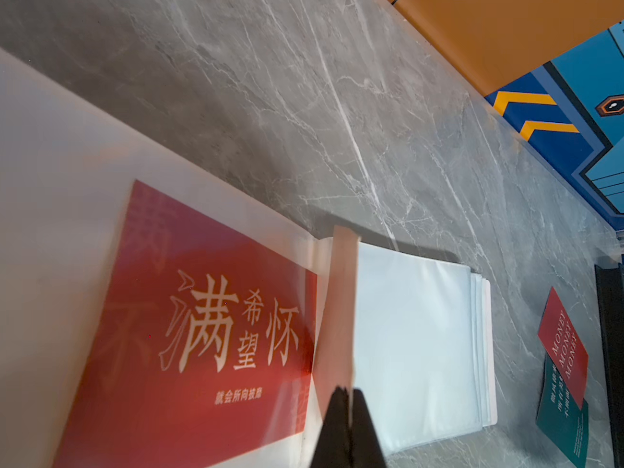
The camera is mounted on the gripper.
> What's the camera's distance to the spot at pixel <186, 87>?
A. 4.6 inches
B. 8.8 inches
B. 8.8 inches
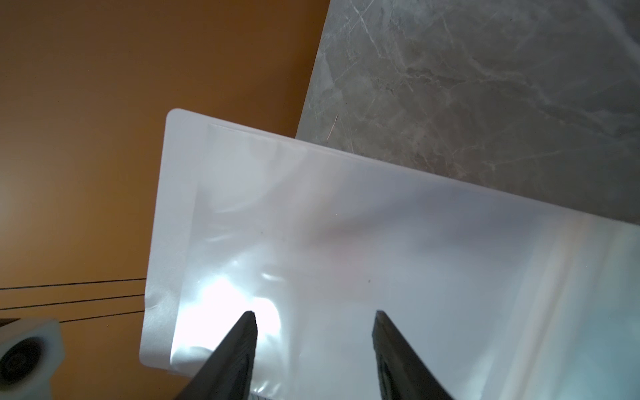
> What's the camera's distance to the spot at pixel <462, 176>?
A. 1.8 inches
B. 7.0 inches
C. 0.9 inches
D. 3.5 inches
B. 7.0 inches
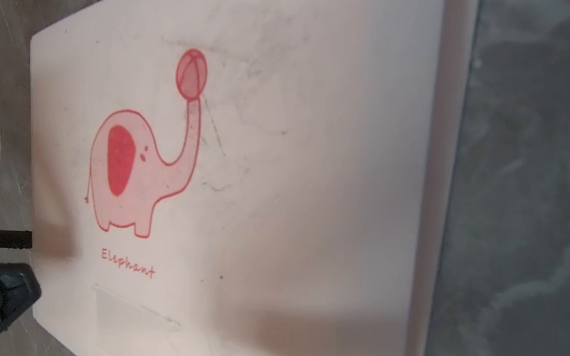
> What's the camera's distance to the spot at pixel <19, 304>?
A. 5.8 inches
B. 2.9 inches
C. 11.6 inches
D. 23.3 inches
A. 5.8 inches
